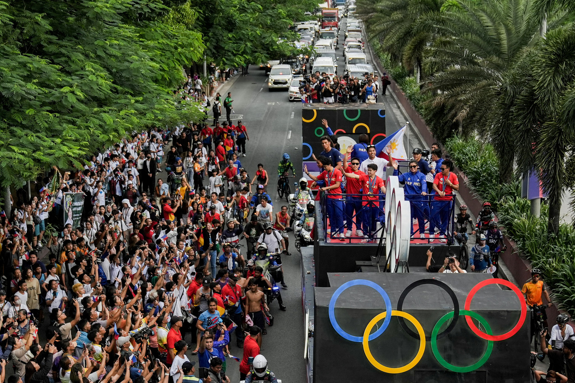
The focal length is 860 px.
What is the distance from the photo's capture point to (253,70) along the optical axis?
66975 millimetres

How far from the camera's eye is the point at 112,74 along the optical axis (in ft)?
69.7

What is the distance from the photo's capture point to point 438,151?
20.6 meters

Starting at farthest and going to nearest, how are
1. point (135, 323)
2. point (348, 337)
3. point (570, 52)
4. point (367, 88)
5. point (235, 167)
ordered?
point (367, 88)
point (235, 167)
point (570, 52)
point (135, 323)
point (348, 337)

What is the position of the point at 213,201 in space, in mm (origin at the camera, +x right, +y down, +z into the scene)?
(-1859, 245, 21430)

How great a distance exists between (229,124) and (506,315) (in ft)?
82.4

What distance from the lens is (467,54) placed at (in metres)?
27.5

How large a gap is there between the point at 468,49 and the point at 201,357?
16.6m

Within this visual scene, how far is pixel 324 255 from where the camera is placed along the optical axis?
1578 cm

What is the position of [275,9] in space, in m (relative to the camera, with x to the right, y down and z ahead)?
(-0.66, -10.01, 47.64)

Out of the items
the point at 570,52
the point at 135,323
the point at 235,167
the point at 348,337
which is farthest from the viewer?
the point at 235,167

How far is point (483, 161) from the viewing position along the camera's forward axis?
28162 millimetres

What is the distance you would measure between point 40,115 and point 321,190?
563 cm

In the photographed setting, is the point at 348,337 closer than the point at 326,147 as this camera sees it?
Yes

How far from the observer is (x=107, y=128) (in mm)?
18083

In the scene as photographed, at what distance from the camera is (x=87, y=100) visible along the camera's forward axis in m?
19.0

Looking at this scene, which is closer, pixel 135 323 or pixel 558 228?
pixel 135 323

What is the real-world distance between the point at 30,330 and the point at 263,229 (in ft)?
25.3

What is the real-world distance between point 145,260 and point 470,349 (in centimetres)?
848

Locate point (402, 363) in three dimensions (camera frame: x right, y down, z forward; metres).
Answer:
(1.38, 2.07, 10.22)

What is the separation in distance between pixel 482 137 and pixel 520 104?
583cm

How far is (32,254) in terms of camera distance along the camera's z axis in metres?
17.7

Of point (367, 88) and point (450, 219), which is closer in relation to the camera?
point (450, 219)
